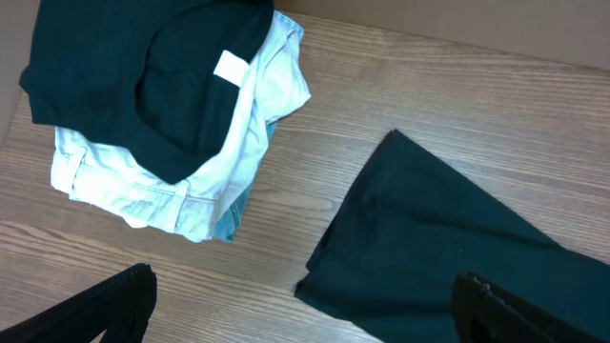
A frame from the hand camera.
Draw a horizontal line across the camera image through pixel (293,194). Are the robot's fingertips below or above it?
Below.
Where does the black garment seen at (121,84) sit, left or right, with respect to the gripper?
Left.
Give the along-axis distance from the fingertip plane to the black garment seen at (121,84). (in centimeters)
Approximately 21.5 centimeters.
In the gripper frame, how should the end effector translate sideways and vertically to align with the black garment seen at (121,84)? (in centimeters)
16.8 centimeters left, then 2.1 centimeters up.
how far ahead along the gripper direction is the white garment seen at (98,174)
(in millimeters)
Approximately 235 millimeters.
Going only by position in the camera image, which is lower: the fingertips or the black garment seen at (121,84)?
The fingertips.
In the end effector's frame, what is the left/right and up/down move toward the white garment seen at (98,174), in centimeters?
23.1 centimeters left, then 8.1 centimeters down.
